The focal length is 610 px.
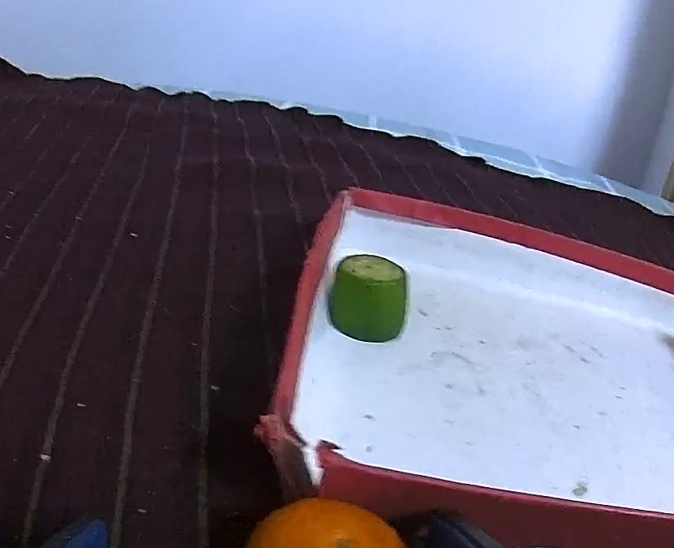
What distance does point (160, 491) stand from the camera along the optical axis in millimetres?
166

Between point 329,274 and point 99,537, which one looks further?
point 329,274

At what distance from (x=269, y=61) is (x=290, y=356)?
792mm

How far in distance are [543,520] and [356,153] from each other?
15.01 inches

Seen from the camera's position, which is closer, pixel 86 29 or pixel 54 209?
pixel 54 209

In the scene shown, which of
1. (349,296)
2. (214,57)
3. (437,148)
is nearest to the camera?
(349,296)

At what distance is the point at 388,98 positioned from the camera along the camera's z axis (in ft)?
2.904

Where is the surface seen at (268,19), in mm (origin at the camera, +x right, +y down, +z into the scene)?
(-92, -388, 858)

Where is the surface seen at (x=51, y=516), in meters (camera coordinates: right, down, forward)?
(-0.080, 0.067, 0.147)

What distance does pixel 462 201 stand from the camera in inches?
17.55

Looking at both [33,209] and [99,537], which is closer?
[99,537]

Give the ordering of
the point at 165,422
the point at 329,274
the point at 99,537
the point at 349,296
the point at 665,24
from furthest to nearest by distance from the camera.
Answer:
the point at 665,24 → the point at 329,274 → the point at 349,296 → the point at 165,422 → the point at 99,537

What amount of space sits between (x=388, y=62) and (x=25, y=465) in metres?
0.811

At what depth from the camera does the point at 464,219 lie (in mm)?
320

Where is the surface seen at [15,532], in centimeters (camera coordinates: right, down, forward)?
(-8.9, 6.9, 13.9)

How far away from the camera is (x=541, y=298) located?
325mm

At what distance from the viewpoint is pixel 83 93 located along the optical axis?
0.545 m

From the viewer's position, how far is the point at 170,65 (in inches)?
35.82

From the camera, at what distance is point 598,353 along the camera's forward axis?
28.7 centimetres

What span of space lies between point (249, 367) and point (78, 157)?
0.250 m

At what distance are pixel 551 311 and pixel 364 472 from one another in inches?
7.94

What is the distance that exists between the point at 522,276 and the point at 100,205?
240 millimetres

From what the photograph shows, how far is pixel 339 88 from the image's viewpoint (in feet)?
2.922
